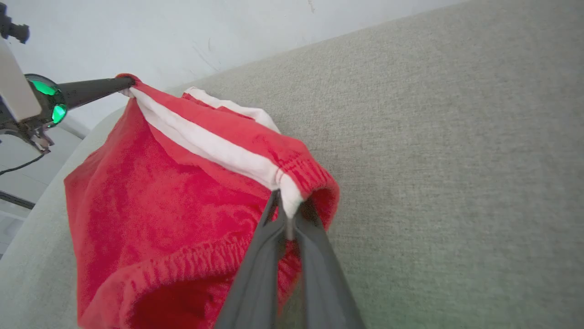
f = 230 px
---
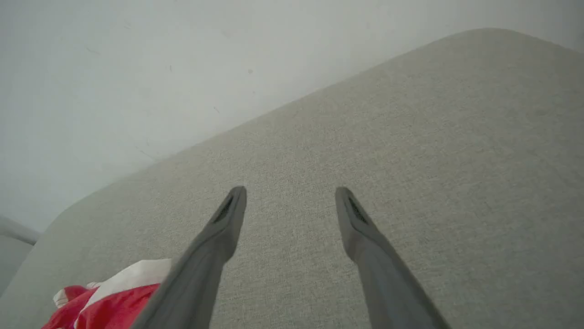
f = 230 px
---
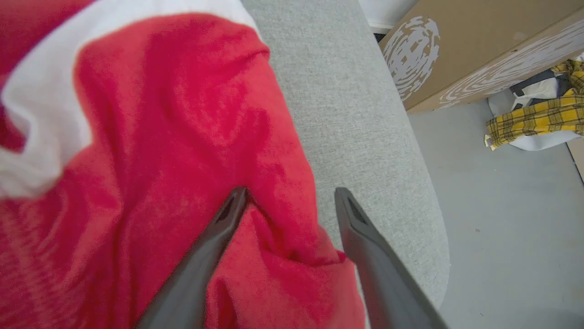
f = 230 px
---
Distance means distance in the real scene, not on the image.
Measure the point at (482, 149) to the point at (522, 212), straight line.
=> Around 231 mm, point to point.
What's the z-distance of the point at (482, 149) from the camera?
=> Somewhere near 692 mm.
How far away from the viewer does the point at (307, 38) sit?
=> Estimated at 167 mm.
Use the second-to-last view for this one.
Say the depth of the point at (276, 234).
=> Approximately 224 mm.
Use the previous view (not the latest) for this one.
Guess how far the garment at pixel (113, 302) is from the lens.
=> The garment at pixel (113, 302) sits about 199 mm away.
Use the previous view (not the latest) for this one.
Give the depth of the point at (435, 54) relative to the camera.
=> 345 mm, roughly.
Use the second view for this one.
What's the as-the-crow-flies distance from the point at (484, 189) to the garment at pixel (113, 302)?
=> The distance is about 338 mm.
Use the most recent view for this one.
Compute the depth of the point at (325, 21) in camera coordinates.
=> About 181 mm.
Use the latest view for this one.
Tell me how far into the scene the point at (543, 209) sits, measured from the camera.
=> I'd say 709 mm.
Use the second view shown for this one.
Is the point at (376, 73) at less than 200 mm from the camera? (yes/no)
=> No.
